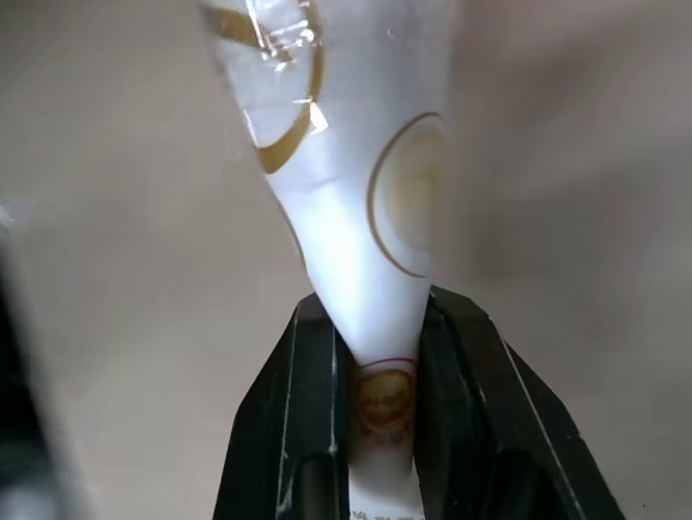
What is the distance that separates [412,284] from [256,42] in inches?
1.49

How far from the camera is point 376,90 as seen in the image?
56 millimetres

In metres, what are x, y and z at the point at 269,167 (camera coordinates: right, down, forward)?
(-0.010, -0.012, 0.063)

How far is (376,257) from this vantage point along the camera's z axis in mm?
62

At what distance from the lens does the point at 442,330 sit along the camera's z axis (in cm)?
7.1

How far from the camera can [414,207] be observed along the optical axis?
61mm

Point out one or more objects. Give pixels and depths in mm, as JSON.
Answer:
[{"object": "tube", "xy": [362, 187], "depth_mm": 59}]

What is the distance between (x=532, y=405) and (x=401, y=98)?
0.137ft

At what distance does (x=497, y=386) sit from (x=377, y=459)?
2.3 cm

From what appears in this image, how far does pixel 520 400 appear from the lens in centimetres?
6.1

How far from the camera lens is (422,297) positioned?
0.067 metres

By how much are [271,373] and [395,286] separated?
2.0 centimetres

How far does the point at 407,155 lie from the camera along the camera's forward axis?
0.193ft

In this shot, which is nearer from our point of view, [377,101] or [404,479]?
[377,101]

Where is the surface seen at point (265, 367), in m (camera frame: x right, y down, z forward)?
(-0.011, 0.014, 0.064)

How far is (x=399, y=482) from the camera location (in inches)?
3.01
